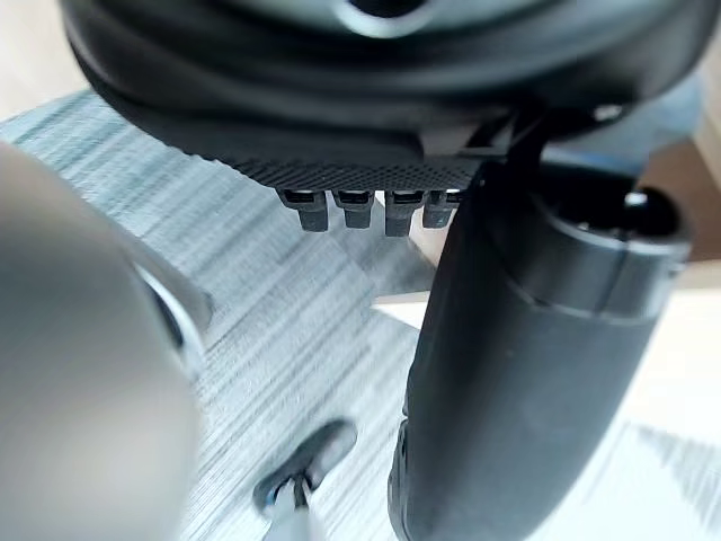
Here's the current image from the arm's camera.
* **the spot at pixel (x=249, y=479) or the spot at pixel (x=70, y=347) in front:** the spot at pixel (x=70, y=347)
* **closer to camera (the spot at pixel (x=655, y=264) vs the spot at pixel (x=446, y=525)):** the spot at pixel (x=655, y=264)
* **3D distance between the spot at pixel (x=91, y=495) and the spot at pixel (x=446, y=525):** 150 millimetres
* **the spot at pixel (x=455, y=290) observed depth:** 59 millimetres
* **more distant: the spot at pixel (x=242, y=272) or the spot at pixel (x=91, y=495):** the spot at pixel (x=242, y=272)
